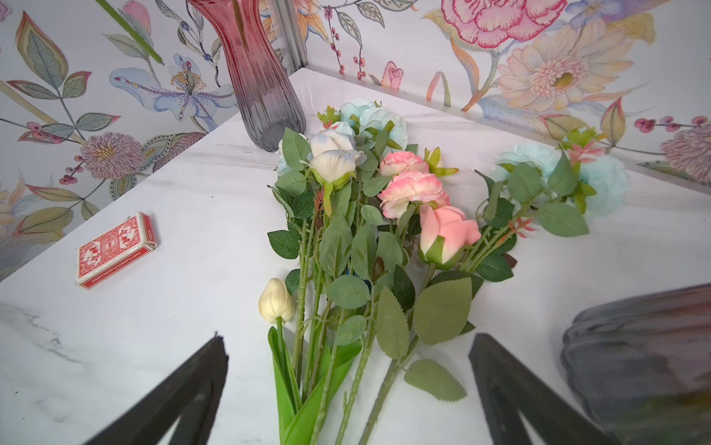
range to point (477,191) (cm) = 33.2
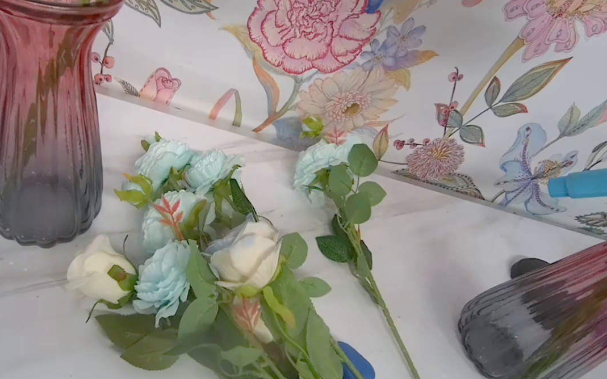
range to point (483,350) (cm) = 44.2
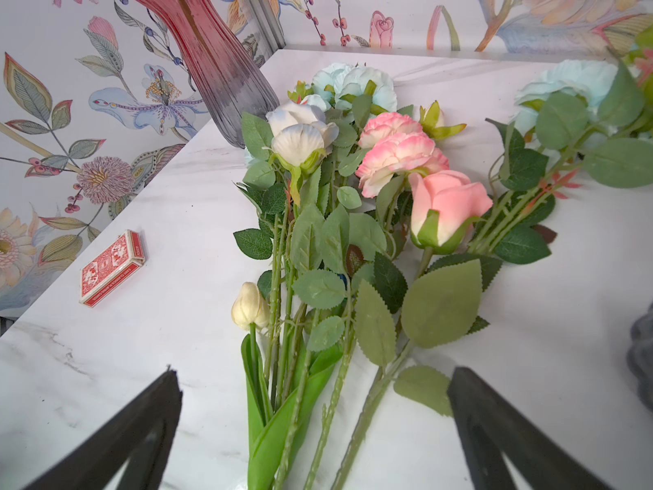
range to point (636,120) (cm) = 18.3
